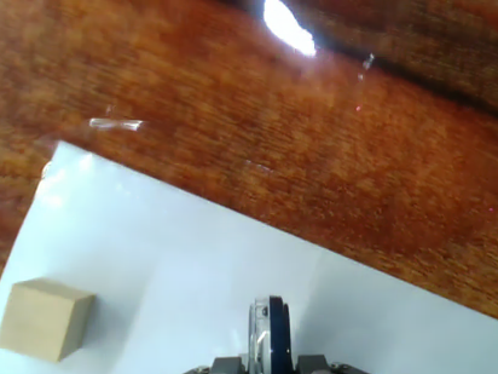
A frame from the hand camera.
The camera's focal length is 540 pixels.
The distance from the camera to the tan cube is 0.253 m.
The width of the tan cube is 0.037 m.
